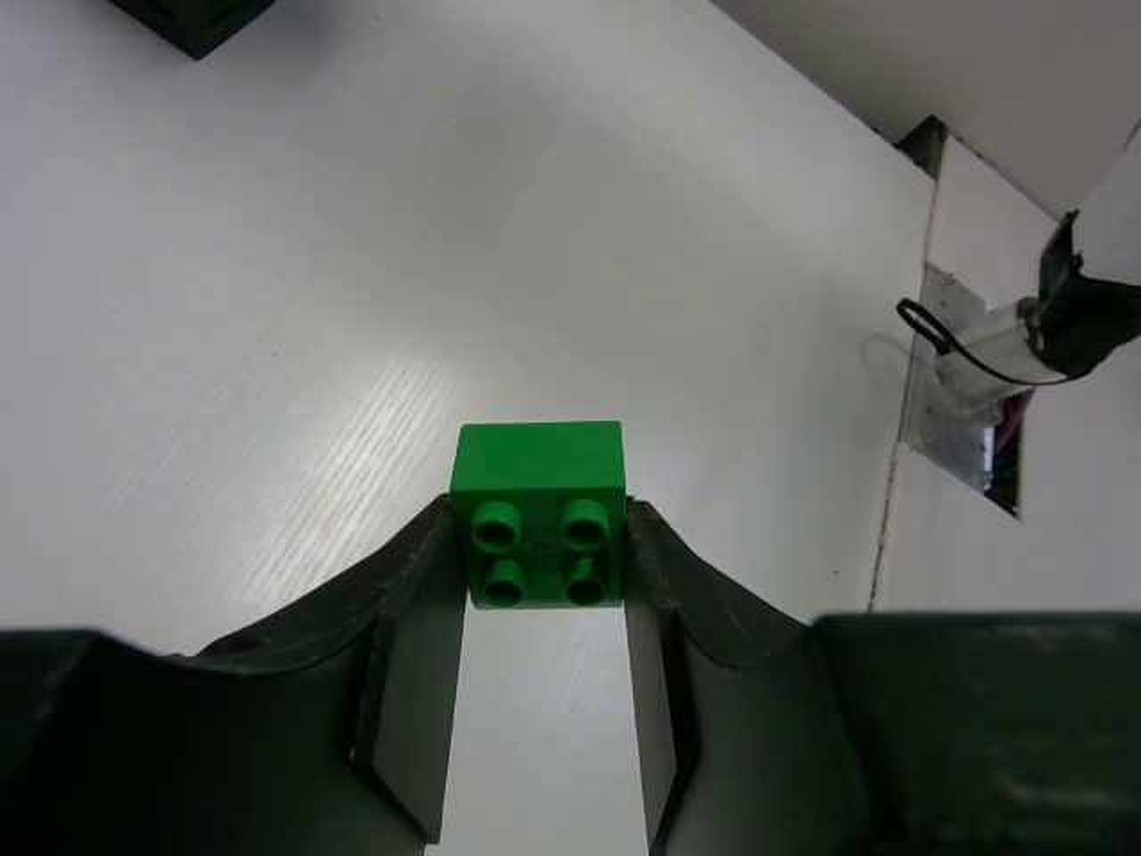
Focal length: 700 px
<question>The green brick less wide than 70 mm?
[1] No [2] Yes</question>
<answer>2</answer>
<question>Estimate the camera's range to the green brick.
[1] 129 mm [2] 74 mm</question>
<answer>1</answer>
